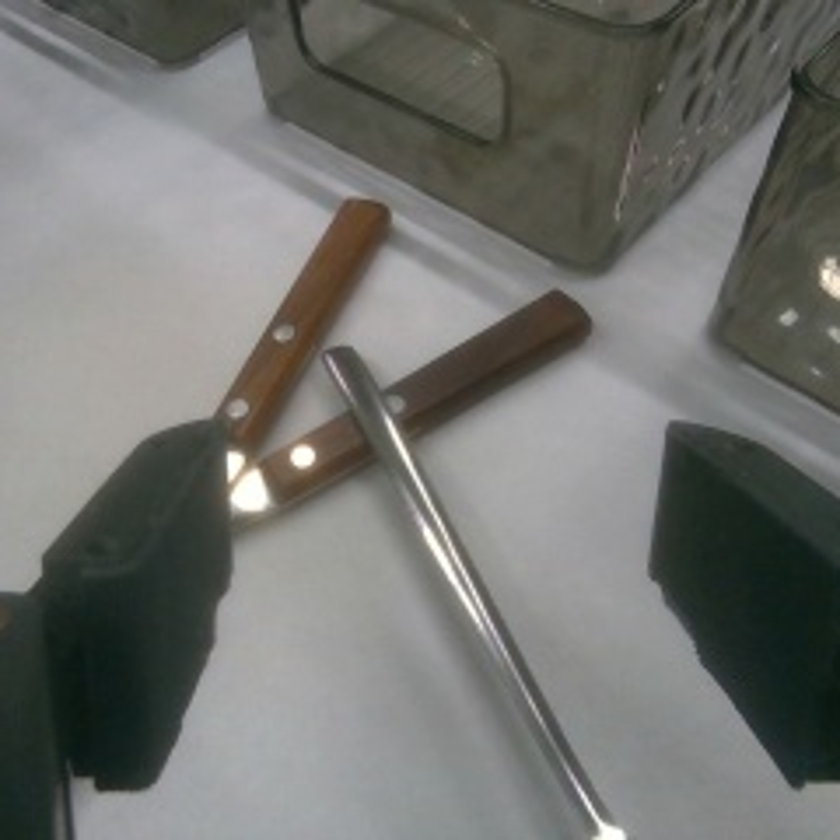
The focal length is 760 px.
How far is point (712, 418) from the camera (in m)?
0.196
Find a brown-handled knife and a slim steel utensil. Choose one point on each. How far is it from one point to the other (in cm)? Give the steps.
Brown-handled knife: at (320, 292), depth ≈ 21.9 cm
Slim steel utensil: at (344, 365), depth ≈ 20.5 cm
Offset across the image ≈ 2.3 cm
Depth offset = 21.9 - 20.5 = 1.4 cm
Straight-line distance = √(offset across the image² + depth offset²) = √(2.3² + 1.4²) = 2.7 cm
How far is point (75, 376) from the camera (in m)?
0.223
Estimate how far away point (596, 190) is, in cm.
20.2
